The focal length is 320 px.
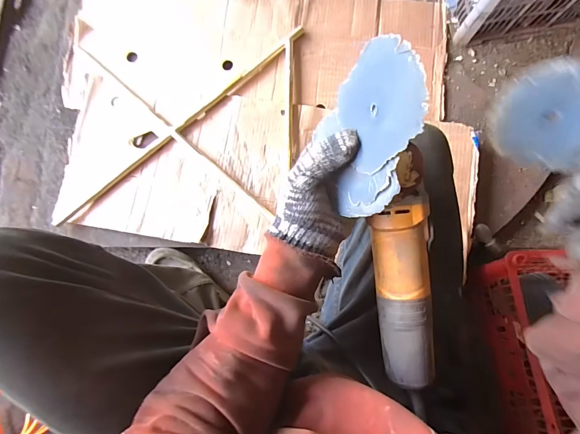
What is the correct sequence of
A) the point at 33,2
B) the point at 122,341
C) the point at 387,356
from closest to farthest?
the point at 122,341
the point at 387,356
the point at 33,2

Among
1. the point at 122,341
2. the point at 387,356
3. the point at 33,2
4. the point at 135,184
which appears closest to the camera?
the point at 122,341

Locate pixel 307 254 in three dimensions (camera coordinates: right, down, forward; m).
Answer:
(0.017, 0.036, 0.308)

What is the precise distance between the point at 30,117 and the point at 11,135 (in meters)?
0.06

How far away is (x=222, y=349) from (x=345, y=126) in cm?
23.7

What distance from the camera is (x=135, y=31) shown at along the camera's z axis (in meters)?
0.72

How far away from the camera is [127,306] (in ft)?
1.08

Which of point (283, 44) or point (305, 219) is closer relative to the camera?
point (305, 219)

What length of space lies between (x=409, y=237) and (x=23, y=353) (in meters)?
0.37

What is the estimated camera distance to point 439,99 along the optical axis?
700 millimetres

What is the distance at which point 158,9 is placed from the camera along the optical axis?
28.71 inches

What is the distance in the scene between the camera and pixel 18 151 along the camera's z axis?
2.355 feet

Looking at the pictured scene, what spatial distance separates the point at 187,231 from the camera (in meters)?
0.65

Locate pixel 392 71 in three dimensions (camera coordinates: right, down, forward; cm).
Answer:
(7.6, -10.7, 23.7)

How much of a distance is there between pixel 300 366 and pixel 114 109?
645 mm

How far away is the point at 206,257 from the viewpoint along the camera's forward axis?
691 mm

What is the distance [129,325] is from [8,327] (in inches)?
3.88

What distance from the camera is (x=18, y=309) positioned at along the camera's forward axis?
0.26m

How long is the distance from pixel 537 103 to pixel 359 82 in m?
0.17

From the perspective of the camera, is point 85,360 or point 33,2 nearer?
point 85,360

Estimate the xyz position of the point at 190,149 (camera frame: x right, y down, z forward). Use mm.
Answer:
(-211, -143, 678)

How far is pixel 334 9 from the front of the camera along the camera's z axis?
71.0 centimetres

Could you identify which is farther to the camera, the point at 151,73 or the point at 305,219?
the point at 151,73
